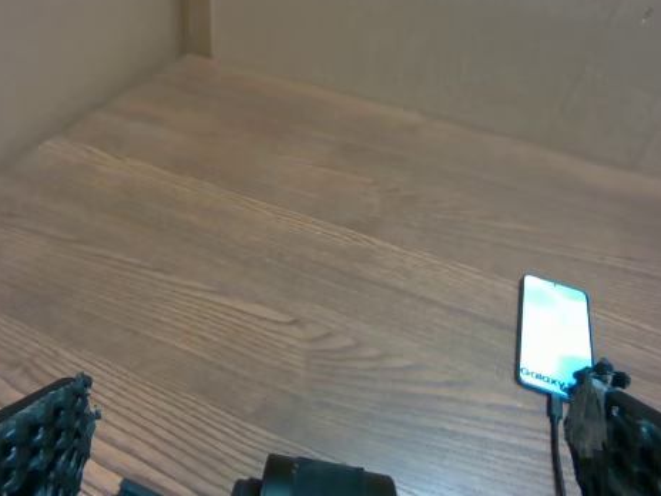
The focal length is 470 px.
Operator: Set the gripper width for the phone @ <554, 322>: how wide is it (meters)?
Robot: 0.080 meters.
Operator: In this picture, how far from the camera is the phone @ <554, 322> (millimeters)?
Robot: 513 millimeters.
